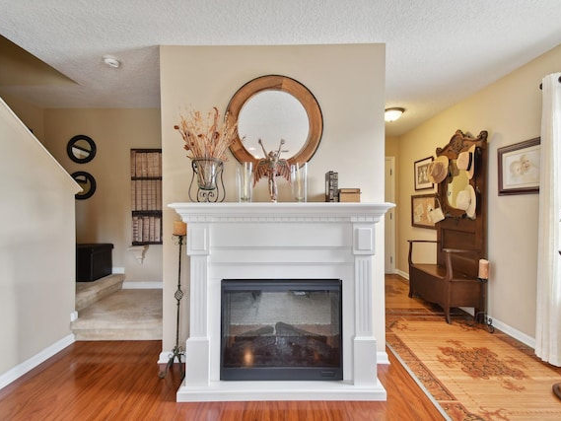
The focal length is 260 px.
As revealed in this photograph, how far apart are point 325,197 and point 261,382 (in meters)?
1.40

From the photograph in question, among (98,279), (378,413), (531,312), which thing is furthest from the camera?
(98,279)

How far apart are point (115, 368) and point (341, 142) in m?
2.52

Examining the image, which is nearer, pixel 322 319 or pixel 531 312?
pixel 322 319

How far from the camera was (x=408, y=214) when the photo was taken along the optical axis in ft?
14.6

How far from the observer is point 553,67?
2.24m

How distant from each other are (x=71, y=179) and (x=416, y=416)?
3312mm

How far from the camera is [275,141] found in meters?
2.17

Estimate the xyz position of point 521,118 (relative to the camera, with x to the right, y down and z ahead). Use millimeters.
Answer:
(2243, -857, 2518)

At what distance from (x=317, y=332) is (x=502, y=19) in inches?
99.5

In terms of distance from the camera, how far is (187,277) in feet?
7.01

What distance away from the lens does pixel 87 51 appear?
7.03ft

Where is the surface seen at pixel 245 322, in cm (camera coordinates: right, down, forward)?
(-25, 80, 188)

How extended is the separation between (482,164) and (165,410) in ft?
11.9

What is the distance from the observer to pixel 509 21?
1.88 m

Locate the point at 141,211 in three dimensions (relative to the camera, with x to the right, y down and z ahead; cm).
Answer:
(-183, 1, 344)

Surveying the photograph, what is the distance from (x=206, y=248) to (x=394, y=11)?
203 cm

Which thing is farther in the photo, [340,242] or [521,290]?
[521,290]

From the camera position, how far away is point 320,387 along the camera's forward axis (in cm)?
175

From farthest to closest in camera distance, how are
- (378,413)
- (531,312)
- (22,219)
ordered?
(531,312)
(22,219)
(378,413)

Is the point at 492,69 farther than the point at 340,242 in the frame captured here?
Yes

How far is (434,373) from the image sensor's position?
6.55ft

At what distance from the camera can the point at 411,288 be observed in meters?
3.60
